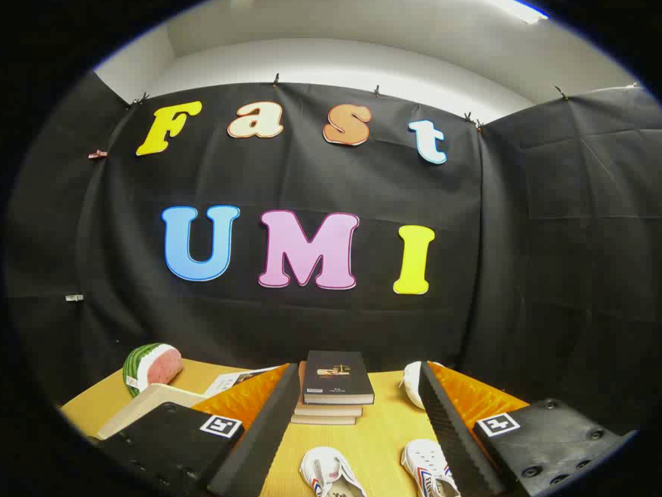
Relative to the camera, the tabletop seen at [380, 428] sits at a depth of 0.433 metres.
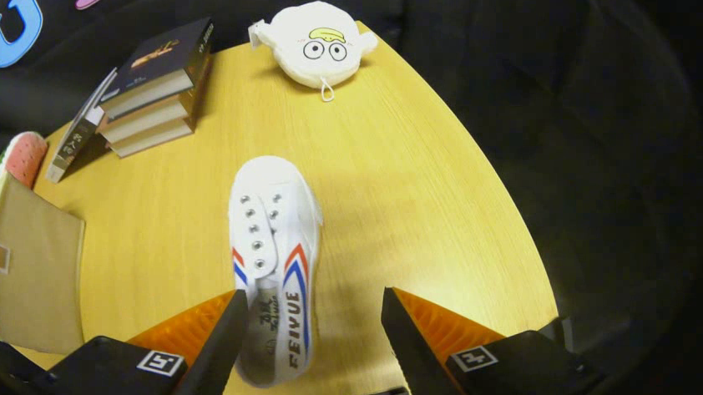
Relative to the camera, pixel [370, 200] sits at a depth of 0.291 metres.
